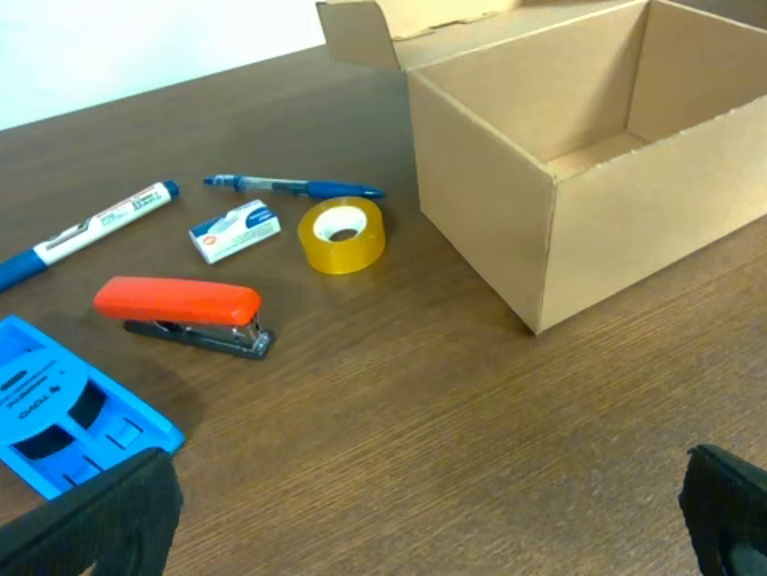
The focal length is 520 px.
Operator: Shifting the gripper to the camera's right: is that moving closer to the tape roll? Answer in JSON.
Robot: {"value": "no"}
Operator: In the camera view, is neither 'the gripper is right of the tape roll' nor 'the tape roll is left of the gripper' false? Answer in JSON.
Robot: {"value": "yes"}
